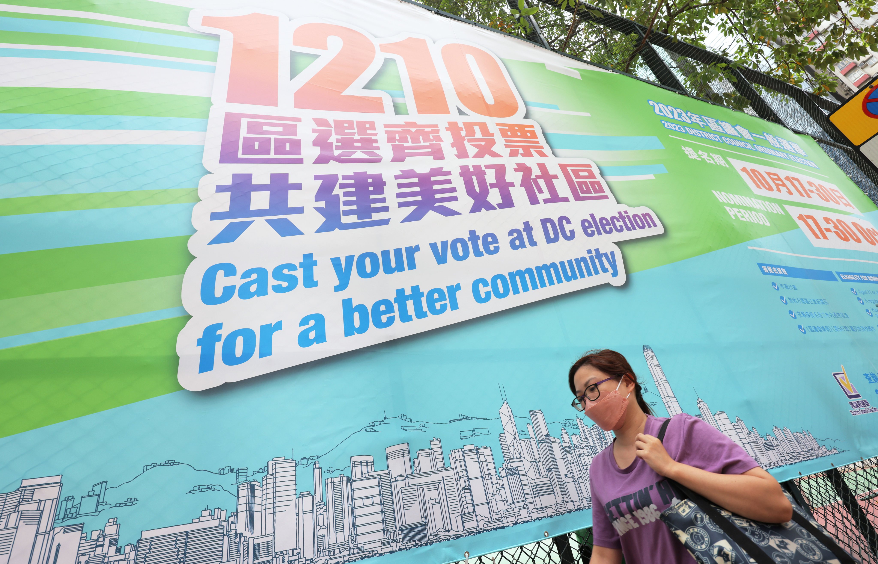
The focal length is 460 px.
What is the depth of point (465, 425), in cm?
170.5
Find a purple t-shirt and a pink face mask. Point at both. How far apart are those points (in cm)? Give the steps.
Purple t-shirt: at (652, 493), depth ≈ 113.5 cm
Pink face mask: at (607, 409), depth ≈ 128.3 cm
Offset in the image plane ≈ 17.3 cm
Depth offset = 128.3 − 113.5 = 14.8 cm
Distance = √(offset in the image plane² + depth offset²) = √(17.3² + 14.8²) = 22.8 cm
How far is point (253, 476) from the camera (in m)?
1.407
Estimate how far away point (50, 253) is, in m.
1.487
